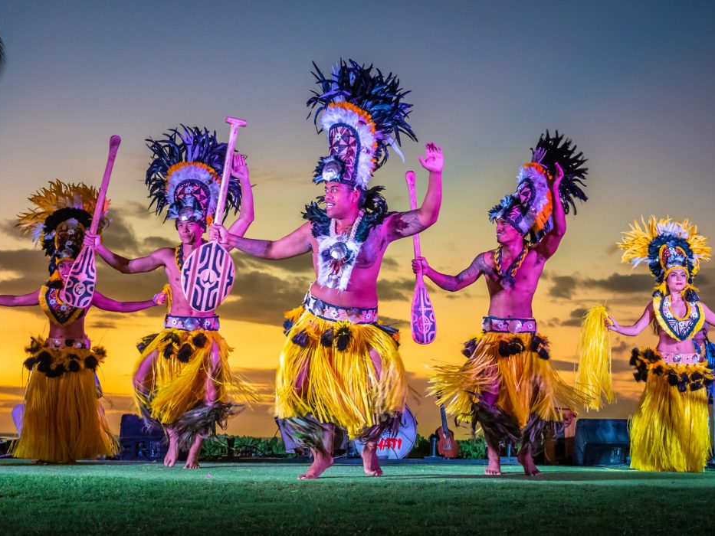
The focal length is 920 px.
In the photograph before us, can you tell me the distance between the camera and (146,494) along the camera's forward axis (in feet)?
13.7

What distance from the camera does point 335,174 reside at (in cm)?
546

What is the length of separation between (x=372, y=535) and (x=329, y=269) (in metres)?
2.39

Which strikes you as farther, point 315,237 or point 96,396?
point 96,396

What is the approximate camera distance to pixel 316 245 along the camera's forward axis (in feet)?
18.3

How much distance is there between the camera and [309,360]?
5287mm

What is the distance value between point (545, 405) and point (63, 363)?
3567 millimetres

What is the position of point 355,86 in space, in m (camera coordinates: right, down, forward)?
(-0.01, -1.12, 5.69)

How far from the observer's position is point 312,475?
513 cm

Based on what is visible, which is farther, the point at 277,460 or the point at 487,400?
the point at 277,460

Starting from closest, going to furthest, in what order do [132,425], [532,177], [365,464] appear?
1. [365,464]
2. [532,177]
3. [132,425]

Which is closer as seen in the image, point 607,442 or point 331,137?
point 331,137

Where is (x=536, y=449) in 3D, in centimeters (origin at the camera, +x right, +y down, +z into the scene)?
(116, 118, 595)

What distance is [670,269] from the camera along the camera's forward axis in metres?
7.52

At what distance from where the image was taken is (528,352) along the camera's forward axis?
19.7 ft

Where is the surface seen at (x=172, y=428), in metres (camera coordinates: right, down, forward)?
(-1.33, 1.15, 6.58)

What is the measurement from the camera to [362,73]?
18.7ft

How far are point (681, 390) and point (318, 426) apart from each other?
3450 millimetres

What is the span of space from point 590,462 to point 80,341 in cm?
458

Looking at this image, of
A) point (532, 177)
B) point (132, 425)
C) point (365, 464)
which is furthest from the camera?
point (132, 425)

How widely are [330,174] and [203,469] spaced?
2.26 m

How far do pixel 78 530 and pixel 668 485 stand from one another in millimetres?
3324

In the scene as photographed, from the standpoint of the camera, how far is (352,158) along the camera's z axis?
5.55m
